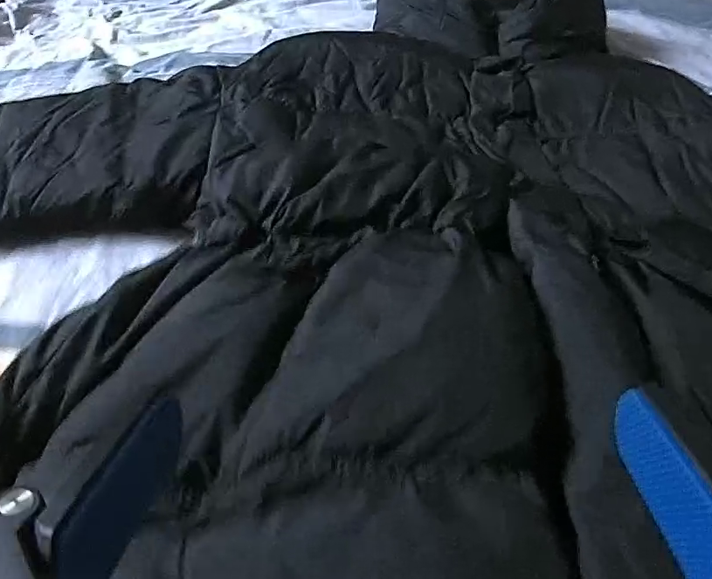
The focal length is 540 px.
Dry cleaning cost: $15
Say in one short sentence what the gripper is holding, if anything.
The gripper isn't holding anything between its fingers.

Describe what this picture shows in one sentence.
A black puffer coat lies spread out on rumpled, light-coloured fabric, with two blue gripper fingers reaching in from the bottom of the view.

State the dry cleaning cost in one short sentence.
The dry cleaning cost is $15.

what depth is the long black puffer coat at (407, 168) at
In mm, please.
Approx. 317 millimetres.

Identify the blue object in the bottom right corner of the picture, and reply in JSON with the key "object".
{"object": "gripper finger"}

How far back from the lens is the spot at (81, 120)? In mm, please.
Approx. 400 millimetres.

